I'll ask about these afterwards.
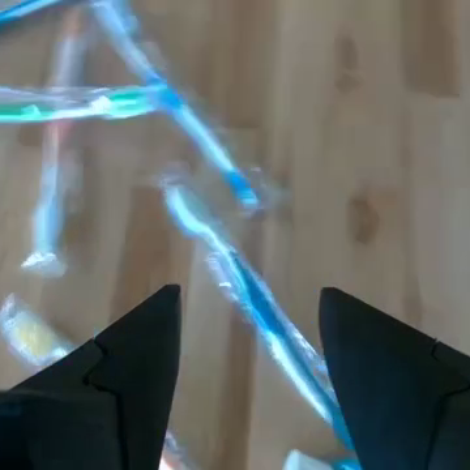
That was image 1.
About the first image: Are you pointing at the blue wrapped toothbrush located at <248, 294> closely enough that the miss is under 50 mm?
No.
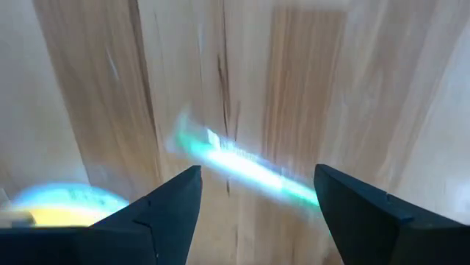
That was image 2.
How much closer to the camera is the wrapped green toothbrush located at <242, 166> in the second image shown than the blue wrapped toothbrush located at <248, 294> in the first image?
136 mm.
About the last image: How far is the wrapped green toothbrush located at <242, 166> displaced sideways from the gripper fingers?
9 mm to the left.
